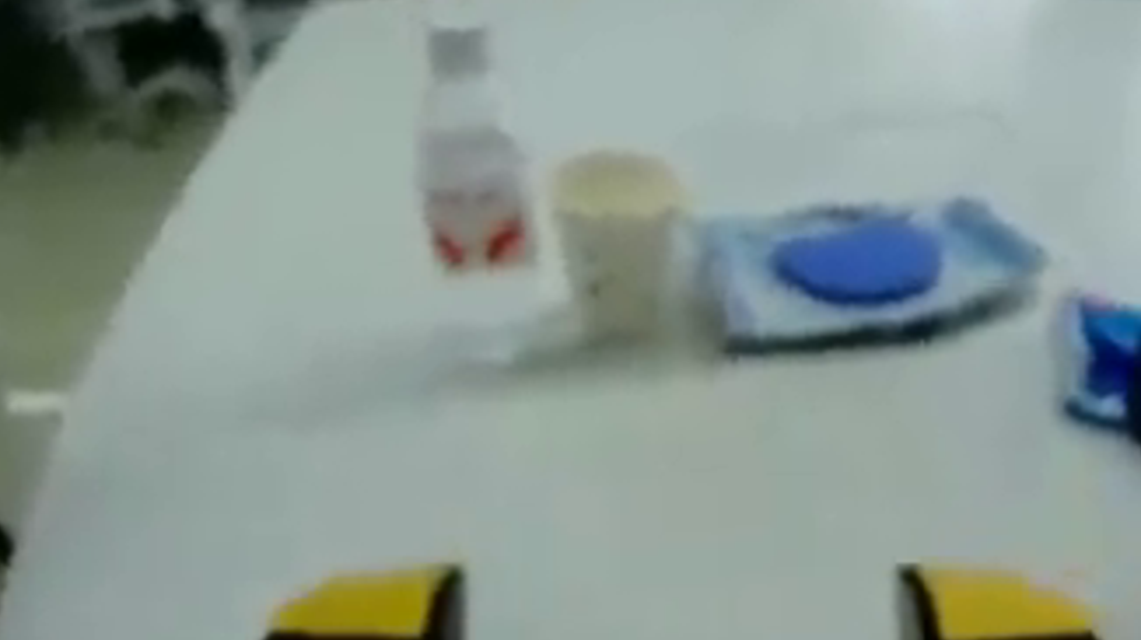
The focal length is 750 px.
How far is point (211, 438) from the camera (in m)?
0.321
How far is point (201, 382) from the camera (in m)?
0.353
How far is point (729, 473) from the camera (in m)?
0.324
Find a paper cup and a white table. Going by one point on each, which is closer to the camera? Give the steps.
Paper cup: at (617, 243), depth ~ 35.5 cm
White table: at (680, 529), depth ~ 29.8 cm
Depths: 29.8 < 35.5
Closer to the camera: white table
